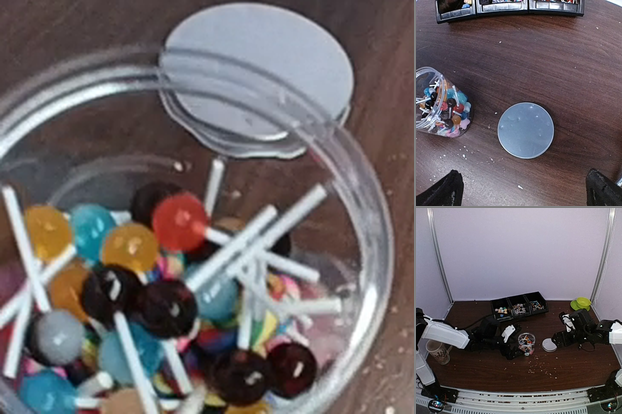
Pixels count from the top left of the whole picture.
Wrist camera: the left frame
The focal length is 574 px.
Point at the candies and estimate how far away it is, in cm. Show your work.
Pixel: (162, 291)
Opposite edges: (145, 287), (191, 333)
Size in the image = sqrt((191 - 145)^2 + (333 - 287)^2) = 65 px
True size ≈ 1.4 cm
Distance from the camera = focal length * true size / size in the image = 574 * 1.4 / 65 = 12.4 cm
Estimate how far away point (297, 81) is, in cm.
24.0
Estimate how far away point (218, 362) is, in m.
0.127
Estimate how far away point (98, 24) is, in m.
0.256
